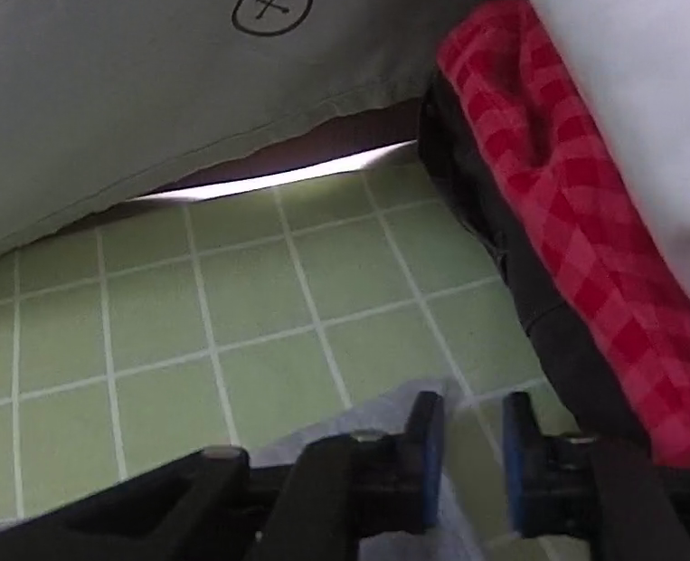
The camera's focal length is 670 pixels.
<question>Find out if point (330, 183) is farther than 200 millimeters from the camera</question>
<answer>Yep</answer>
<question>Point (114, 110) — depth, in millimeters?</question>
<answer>It's 211 millimeters away.</answer>
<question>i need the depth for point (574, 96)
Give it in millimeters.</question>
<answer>Approximately 157 millimeters.</answer>
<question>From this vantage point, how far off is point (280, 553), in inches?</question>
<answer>The camera is 2.7 inches from point (280, 553).</answer>
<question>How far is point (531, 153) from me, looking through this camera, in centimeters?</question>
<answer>16.6 centimeters from the camera.</answer>
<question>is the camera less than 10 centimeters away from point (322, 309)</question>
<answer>Nope</answer>
